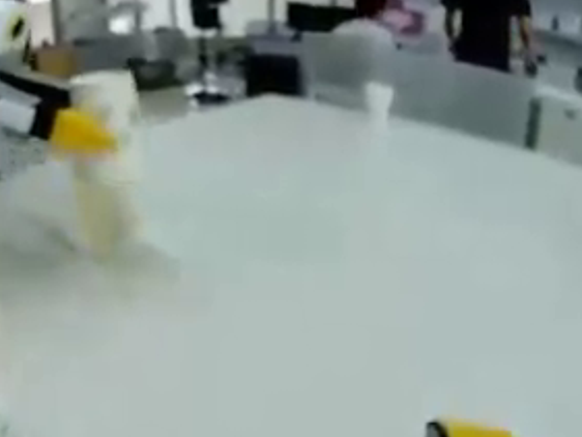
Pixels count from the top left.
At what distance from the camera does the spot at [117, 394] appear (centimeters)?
25.9 cm
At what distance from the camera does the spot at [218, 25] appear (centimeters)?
498.9 cm
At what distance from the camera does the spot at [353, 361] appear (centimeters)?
31.4 cm
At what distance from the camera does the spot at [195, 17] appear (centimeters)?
490.2 cm
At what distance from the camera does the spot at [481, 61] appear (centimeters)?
233.9 cm
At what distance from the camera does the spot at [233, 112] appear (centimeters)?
106.1 cm
